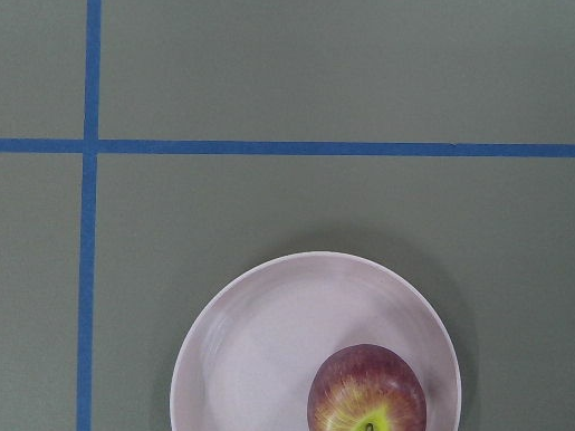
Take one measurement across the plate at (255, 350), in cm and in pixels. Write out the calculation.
Real span ≈ 18.5 cm
Edge pixels: (183, 343), (451, 343)
Apparent span = 451 - 183 = 268 px
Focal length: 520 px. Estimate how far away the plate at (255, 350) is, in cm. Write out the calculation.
Depth = focal length * real span / apparent span = 520 * 18.5 / 268 = 35.9 cm
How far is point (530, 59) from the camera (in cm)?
40.6
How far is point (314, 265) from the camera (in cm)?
36.9
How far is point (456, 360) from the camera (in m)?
0.36
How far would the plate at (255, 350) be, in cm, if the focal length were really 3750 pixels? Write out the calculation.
Depth = focal length * real span / apparent span = 3750 * 18.5 / 268 = 258.9 cm
